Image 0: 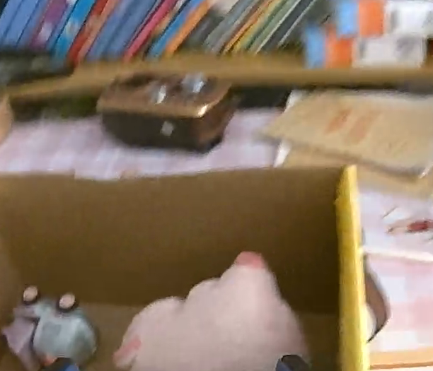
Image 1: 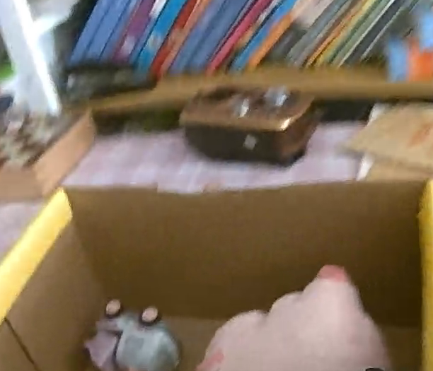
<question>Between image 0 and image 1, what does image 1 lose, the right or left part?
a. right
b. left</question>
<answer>a</answer>
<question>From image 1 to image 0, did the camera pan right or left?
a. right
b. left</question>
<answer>a</answer>
